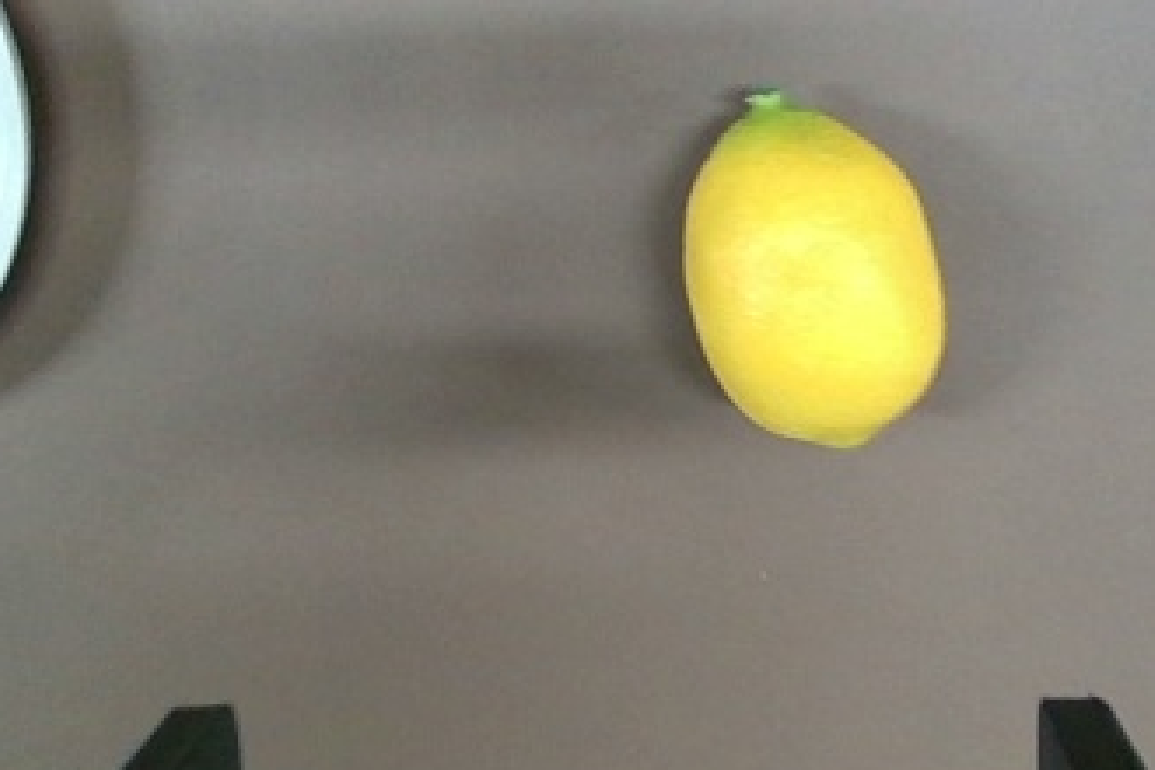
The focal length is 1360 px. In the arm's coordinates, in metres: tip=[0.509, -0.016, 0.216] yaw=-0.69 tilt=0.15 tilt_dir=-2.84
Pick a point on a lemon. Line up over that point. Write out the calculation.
Lemon: pixel (813, 274)
Going straight down, the gripper lands at: (738, 308)
Offset right in the image ≈ 0.018 m
Offset up in the image ≈ 0.010 m
Image right, in the arm's axes = (cos(yaw), sin(yaw)) = (cos(-0.69), sin(-0.69)) = (0.771, -0.637)
Image up, in the arm's axes = (-sin(yaw), cos(yaw)) = (0.637, 0.771)
Move = offset right * image right + offset up * image up = 0.018 * (0.771, -0.637) + 0.010 * (0.637, 0.771) = (0.020, -0.004) m
Goal = tip + move = (0.509, -0.016) + (0.020, -0.004) = (0.529, -0.020) m
Length of the move = sqrt(0.020^2 + (-0.004)^2) = 0.02040 m
Lined up before the move (within 0.02 m)? 0.02040 >= 0.02, so no
